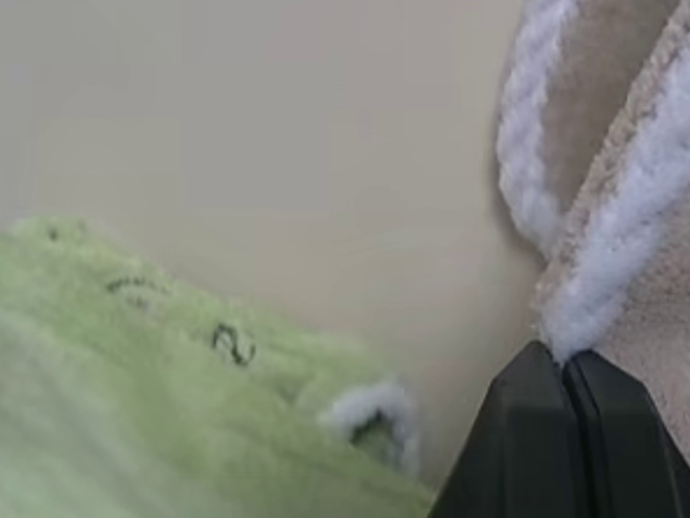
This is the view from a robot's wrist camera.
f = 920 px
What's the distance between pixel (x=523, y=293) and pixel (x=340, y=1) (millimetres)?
78
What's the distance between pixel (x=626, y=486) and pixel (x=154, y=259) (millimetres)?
182
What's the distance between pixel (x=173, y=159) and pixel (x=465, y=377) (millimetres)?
93
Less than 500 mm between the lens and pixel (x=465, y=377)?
yep
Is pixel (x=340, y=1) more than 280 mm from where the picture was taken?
nope
